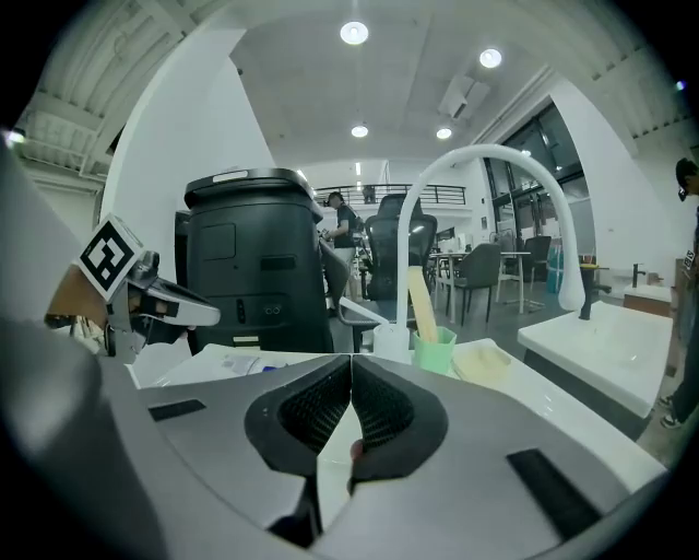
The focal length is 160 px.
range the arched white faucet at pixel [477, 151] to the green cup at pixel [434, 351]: 10.6 inches.
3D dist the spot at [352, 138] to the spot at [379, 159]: 49.5 inches.
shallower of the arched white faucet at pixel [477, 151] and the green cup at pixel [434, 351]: The arched white faucet.
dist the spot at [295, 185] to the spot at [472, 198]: 264.1 inches.
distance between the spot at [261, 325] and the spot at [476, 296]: 113.0 inches.
